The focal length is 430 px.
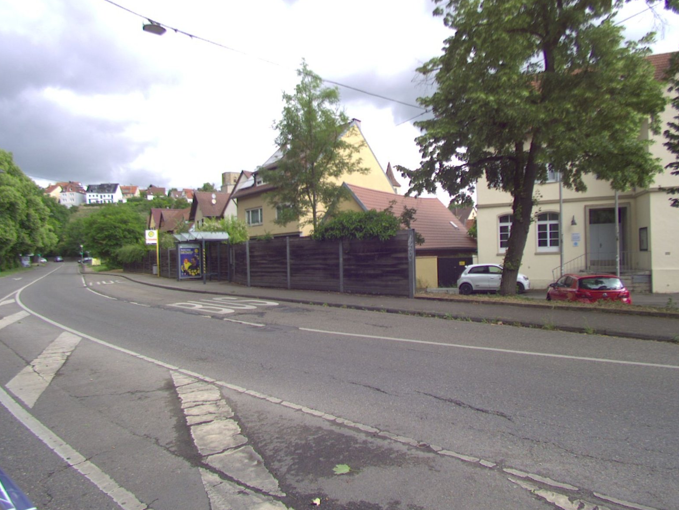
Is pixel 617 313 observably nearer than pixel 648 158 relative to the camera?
Yes

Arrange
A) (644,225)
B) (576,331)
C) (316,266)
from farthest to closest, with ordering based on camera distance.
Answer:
(644,225) → (316,266) → (576,331)

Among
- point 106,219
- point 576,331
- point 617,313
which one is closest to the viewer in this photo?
point 576,331

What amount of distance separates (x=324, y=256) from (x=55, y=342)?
9287mm

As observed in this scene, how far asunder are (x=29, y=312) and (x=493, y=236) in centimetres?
2166

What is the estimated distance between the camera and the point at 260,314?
11896mm

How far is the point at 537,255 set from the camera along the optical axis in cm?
2374

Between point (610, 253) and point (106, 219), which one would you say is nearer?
point (610, 253)

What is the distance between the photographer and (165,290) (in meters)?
22.0

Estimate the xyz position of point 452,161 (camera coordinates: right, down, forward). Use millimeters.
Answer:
(4003, -3203, 15446)

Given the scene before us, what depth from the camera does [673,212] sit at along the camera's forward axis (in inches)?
765

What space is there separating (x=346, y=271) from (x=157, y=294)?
388 inches

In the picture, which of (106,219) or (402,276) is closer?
(402,276)

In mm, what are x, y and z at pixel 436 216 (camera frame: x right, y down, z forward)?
(8044, -3051, 36035)

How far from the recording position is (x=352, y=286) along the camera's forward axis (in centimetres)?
1502

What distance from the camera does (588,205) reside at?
22878 mm

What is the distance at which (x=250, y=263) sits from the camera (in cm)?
1957

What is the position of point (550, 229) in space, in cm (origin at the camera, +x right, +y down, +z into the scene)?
(1149, -133, 2376)

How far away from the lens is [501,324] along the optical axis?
9.16 m

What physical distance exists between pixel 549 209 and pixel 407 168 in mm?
12102

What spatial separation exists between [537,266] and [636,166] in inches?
450

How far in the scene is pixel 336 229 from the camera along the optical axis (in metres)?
15.3

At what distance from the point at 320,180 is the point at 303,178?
879mm
